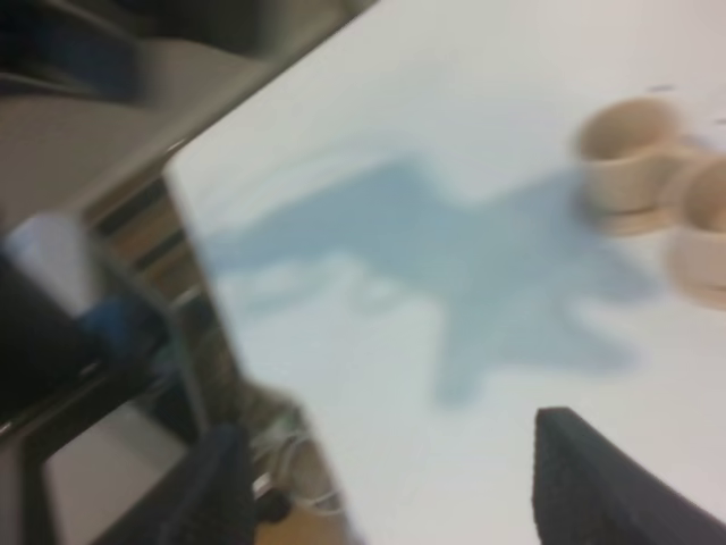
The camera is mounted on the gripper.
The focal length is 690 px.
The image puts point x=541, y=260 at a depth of 392 mm.
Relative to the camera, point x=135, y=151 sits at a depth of 2310 mm.
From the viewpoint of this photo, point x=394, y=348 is 396 mm away.
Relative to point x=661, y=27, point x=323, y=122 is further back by 116 mm.
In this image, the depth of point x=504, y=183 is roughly 450 mm.
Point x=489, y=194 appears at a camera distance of 449 mm.
